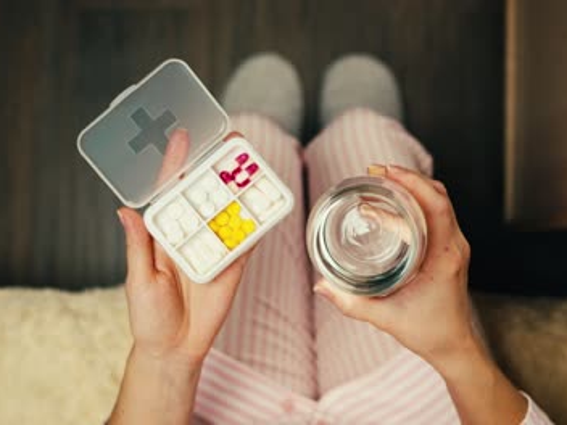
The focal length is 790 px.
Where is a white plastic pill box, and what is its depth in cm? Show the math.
Location: (186, 176)
Endpoints: (121, 94), (248, 247)
Span in pixels = sqrt((248 - 121)^2 + (247 - 94)^2) = 199 px
Actual span ≈ 12.4 cm
Depth = focal length * actual span / span in pixels = 790 * 12.4 / 199 = 49.2 cm
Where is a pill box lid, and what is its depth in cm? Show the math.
Location: (150, 131)
Endpoints: (102, 177), (206, 89)
Span in pixels = sqrt((206 - 102)^2 + (177 - 89)^2) = 136 px
Actual span ≈ 9.0 cm
Depth = focal length * actual span / span in pixels = 790 * 9.0 / 136 = 52.3 cm
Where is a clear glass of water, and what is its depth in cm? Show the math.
Location: (366, 235)
Endpoints: (314, 205), (418, 266)
Span in pixels = sqrt((418 - 314)^2 + (266 - 205)^2) = 121 px
Actual span ≈ 6.6 cm
Depth = focal length * actual span / span in pixels = 790 * 6.6 / 121 = 43.1 cm
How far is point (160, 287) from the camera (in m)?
0.476
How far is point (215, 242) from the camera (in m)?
0.474
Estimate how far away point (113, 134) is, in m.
0.520
